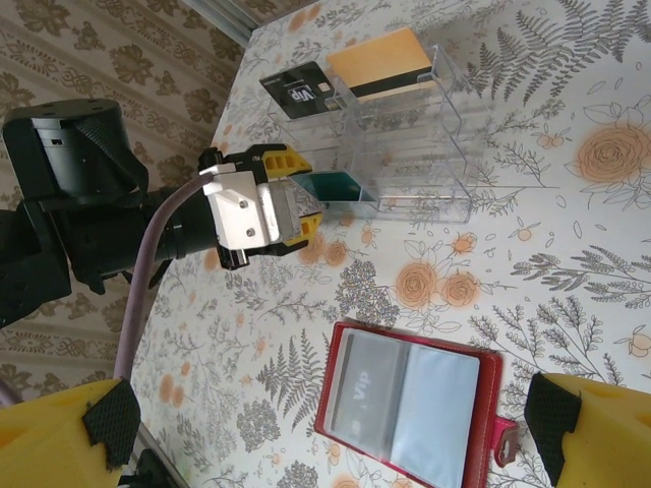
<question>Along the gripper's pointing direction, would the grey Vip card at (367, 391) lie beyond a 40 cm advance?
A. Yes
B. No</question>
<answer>B</answer>
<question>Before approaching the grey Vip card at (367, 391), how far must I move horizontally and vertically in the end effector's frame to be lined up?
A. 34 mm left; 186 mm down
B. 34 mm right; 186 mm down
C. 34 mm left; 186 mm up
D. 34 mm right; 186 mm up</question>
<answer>B</answer>
